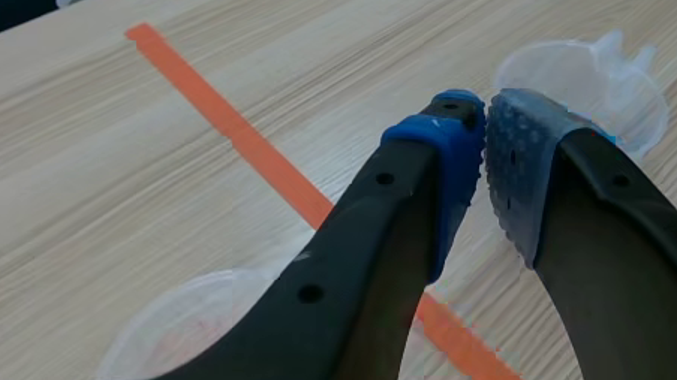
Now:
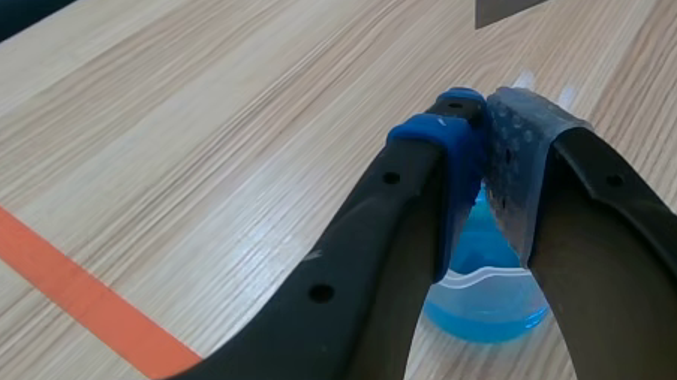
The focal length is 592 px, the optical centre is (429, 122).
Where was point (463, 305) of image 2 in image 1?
hidden
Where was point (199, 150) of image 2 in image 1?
[342, 56]
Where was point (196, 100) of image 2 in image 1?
[343, 20]
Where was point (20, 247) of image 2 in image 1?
[206, 99]
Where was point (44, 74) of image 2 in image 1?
out of view
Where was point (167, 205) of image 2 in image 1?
[313, 91]
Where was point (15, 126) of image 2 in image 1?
[207, 15]
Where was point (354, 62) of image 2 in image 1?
[473, 12]
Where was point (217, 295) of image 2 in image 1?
[344, 159]
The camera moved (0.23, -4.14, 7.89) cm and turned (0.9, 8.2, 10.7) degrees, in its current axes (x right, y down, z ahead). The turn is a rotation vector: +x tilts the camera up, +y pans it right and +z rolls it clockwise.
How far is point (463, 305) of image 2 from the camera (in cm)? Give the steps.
Same point in image 1: hidden, so can't triangulate
Depth by eye ≈ 23.5 cm
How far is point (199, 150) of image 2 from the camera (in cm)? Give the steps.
Same point in image 1: (342, 56)
Lens distortion: small
Without the rotation = (342, 56) rotated by (-0.9, -8.2, -10.7) degrees = (243, 89)
Parallax in y = 89 − 150 = -61 px
Pixels from centre = 89 − 122 = -33 px
Depth = (focal length × move down − pixels from centre × move ahead) ÷ parallax = (592 × (-4.14) − (-33) × 7.89) ÷ (-61) = (-2450.88 − (-260.37)) ÷ (-61) = -2190.51 ÷ (-61) = 35.9 cm
